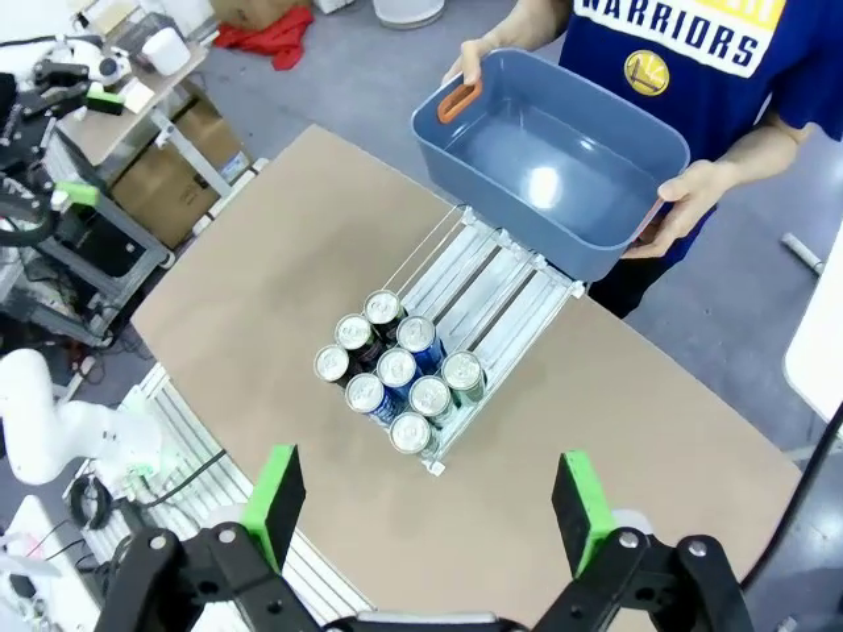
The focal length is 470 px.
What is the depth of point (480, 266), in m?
0.789
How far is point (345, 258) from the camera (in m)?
0.842
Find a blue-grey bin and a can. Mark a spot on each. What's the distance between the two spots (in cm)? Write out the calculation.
Blue-grey bin: pixel (557, 161), depth ≈ 56.0 cm
Can: pixel (366, 395), depth ≈ 60.6 cm
Difference across the image ≈ 38.6 cm
Depth difference = 60.6 - 56.0 = 4.6 cm
Straight-line distance = √(difference across the image² + depth difference²) = √(38.6² + 4.6²) = 38.9 cm
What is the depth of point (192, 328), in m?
0.856
